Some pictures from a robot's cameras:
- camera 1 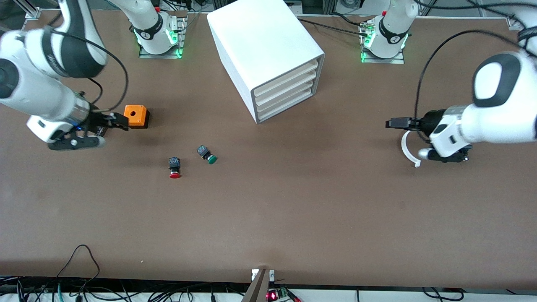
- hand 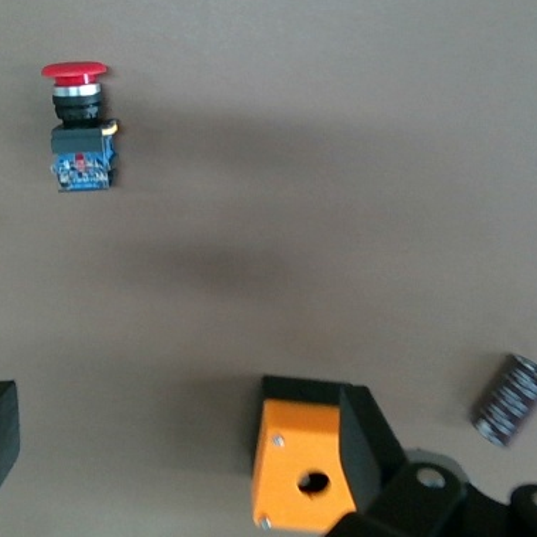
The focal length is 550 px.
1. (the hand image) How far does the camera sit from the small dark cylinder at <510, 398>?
Estimated at 39.2cm.
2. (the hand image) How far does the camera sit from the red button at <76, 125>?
Looks like 34.2cm.
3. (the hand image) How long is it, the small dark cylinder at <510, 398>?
I'd say 6.5cm.
